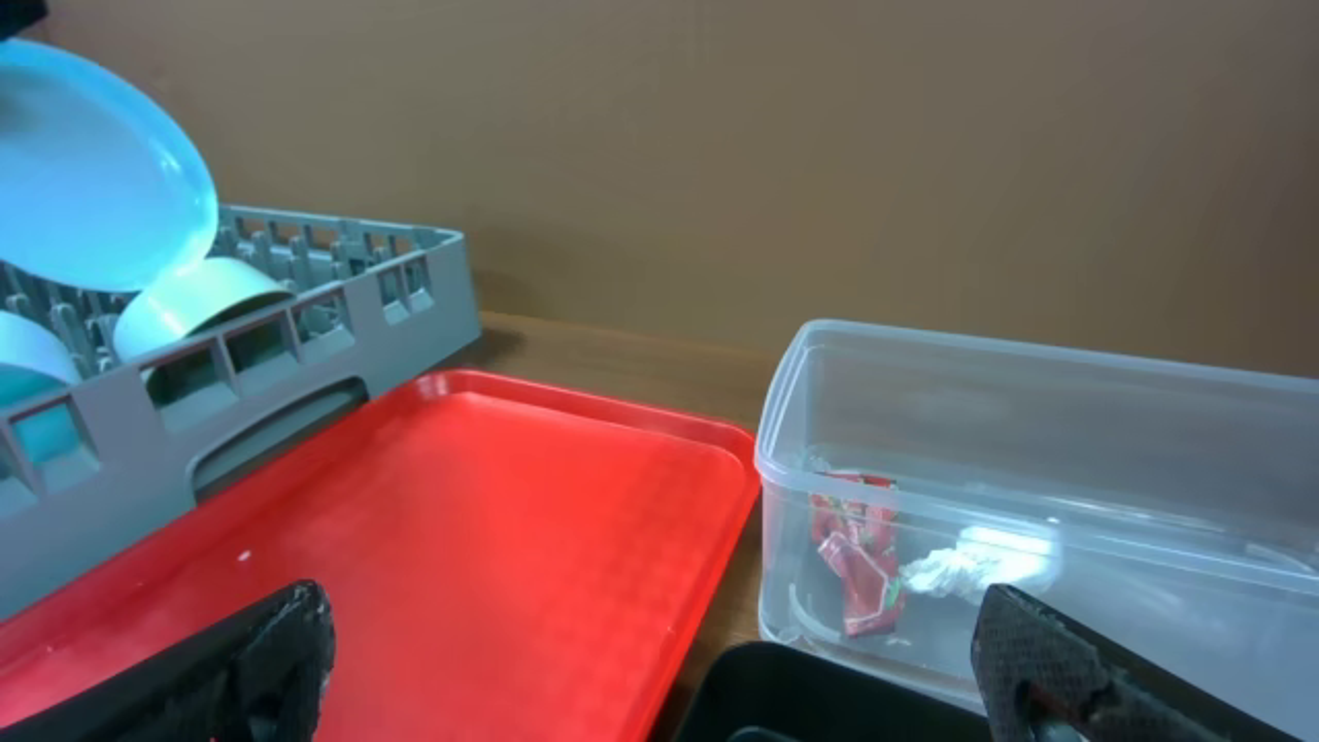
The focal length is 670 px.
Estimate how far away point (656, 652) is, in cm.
31.5
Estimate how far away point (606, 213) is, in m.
0.634
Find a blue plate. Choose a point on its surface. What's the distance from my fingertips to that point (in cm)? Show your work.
Where the fingertips would meet: at (651, 614), depth ~ 9.5 cm
Blue plate: at (108, 188), depth ~ 49.3 cm
Ahead = object depth - fingertip depth = 49.3 - 9.5 = 39.8 cm
Right of the fingertips ~ -40.6 cm
Down from the fingertips ~ -16.9 cm
Straight-line distance = sqrt(ahead**2 + right**2 + down**2) = sqrt(39.8**2 + (-40.6)**2 + (-16.9)**2) = 59.3 cm
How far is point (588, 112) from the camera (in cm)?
60.0
